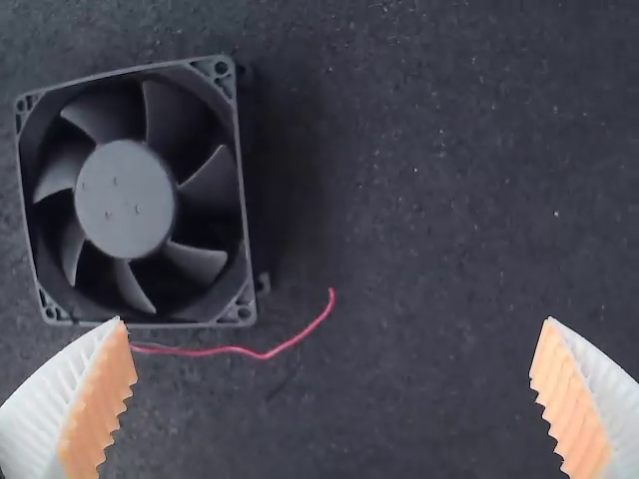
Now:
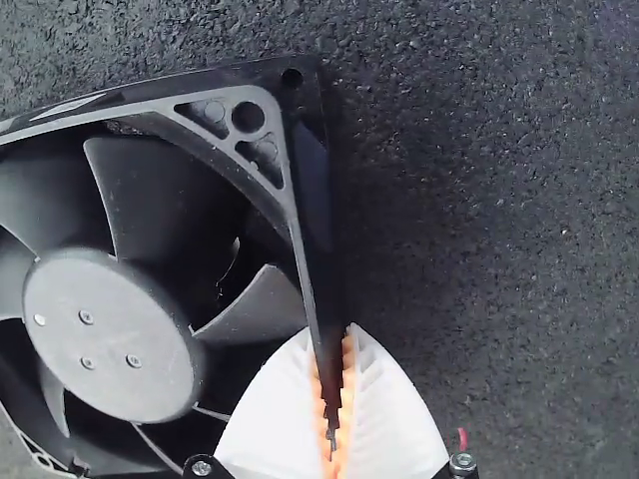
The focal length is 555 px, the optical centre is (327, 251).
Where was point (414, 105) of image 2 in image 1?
[298, 81]
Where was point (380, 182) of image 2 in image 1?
[280, 122]
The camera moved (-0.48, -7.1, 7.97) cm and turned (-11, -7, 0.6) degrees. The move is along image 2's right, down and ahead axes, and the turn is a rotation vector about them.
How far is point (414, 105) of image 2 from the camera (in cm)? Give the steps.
Match in image 1: (298, 81)
Lens distortion: too large to triangulate
Depth by eye ≈ 9.9 cm
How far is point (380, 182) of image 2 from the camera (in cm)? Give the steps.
Match in image 1: (280, 122)
Lens distortion: small
Without the rotation = (280, 122) rotated by (11, 7, -0.6) degrees = (345, 4)
Parallax in y = 4 - 182 = -178 px
Pixels from centre = 4 - 251 = -247 px
Depth = (focal length · move down - pixels from centre · move ahead) / parallax = (555 · (-7.1) - (-247) · 7.97) / (-178) = (-3940.5 - (-1968.59)) / (-178) = -1971.91 / (-178) = 11.1 cm
